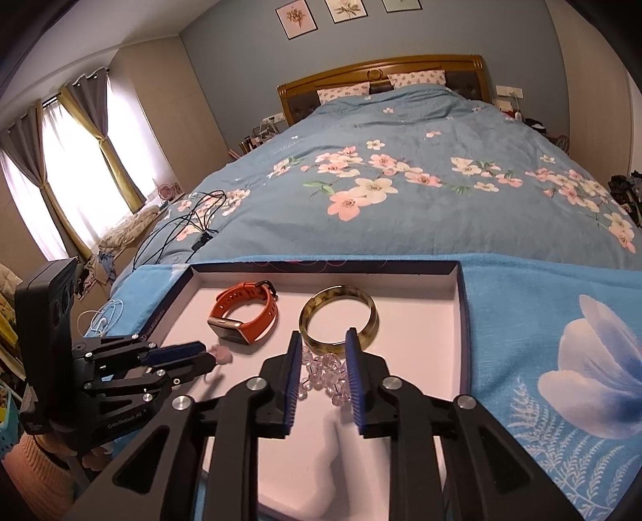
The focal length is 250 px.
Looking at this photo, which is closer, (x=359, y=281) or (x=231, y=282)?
(x=359, y=281)

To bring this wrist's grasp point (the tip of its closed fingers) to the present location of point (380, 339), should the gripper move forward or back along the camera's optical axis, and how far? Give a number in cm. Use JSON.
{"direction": "forward", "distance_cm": 4.2}

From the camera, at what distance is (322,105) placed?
5.167ft

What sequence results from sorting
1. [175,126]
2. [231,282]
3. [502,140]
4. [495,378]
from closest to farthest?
[495,378], [231,282], [502,140], [175,126]

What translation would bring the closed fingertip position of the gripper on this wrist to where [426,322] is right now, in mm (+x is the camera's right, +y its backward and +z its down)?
(76, -39, -4)

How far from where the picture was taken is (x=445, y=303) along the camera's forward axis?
0.572 feet

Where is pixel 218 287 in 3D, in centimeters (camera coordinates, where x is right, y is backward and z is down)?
(-12.5, -27.7, 1.2)

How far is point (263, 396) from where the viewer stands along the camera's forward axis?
0.233 ft

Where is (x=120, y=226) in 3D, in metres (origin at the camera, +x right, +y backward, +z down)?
(-1.839, -1.654, -0.466)

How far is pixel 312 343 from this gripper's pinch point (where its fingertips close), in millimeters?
47

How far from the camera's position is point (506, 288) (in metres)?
0.156

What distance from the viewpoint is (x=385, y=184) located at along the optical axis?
461 millimetres

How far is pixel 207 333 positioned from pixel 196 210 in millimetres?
818

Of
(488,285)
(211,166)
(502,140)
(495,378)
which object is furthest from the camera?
(211,166)

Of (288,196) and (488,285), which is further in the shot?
(288,196)

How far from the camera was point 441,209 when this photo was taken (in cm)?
36.8

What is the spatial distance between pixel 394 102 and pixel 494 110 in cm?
66.1

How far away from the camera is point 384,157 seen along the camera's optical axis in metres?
0.626

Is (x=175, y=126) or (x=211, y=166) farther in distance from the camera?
(x=211, y=166)

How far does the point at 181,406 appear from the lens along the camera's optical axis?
0.198ft

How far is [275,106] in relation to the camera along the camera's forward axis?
6.429 feet

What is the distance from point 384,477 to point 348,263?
0.524ft

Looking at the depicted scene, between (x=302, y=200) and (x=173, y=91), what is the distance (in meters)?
2.582

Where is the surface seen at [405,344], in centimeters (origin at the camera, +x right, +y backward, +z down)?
(5.8, -16.2, 4.7)

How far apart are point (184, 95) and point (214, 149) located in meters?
0.774

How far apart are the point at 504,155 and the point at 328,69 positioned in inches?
71.19

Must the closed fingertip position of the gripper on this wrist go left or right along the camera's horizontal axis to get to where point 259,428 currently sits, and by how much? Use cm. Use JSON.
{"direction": "left", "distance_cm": 2.0}
